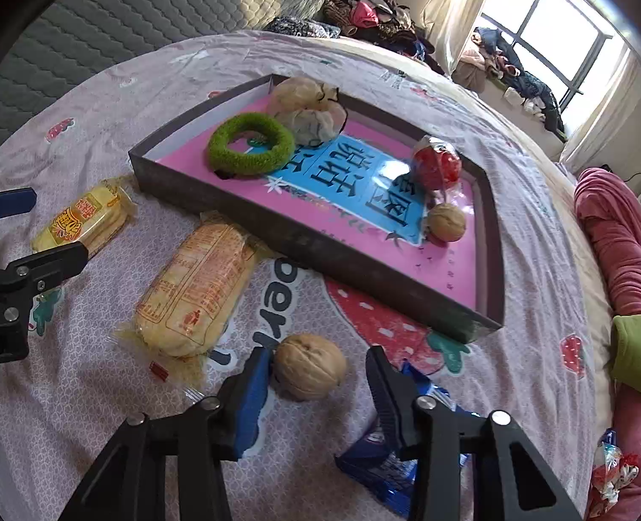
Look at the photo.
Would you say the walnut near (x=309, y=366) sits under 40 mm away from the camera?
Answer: no
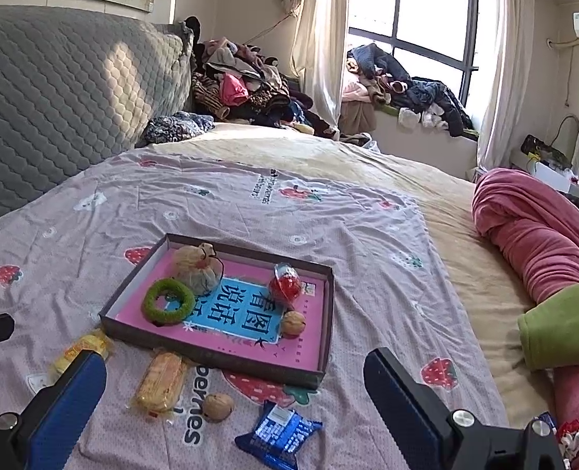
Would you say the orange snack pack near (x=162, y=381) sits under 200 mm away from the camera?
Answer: no
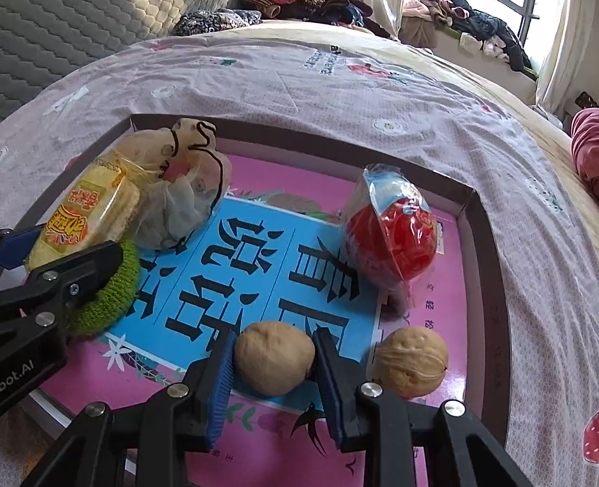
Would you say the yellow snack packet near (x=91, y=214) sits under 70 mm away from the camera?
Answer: no
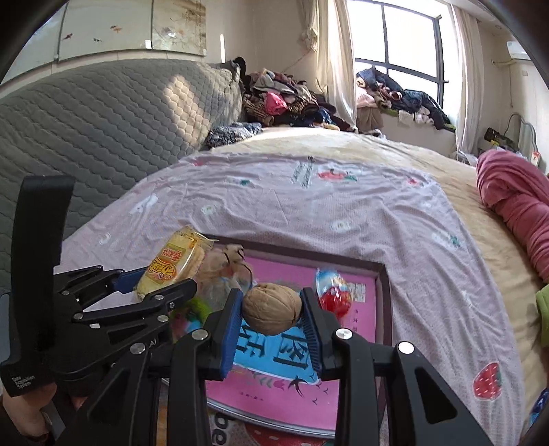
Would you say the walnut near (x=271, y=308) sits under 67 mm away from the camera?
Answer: no
